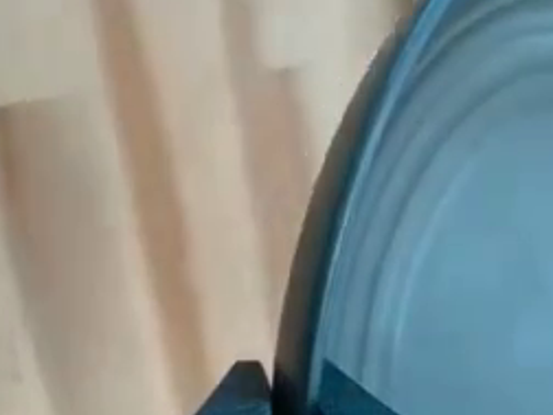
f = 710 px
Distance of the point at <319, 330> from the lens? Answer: About 95 millimeters.
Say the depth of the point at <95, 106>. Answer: About 231 millimeters.
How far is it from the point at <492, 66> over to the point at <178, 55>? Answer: Around 131 millimeters, point to point.
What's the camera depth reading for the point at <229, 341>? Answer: I'd estimate 264 millimeters.
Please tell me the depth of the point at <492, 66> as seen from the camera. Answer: 138 millimeters, roughly.
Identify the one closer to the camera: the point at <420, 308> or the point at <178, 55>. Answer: The nearer one is the point at <420, 308>.
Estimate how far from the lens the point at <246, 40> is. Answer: Close to 256 millimeters.
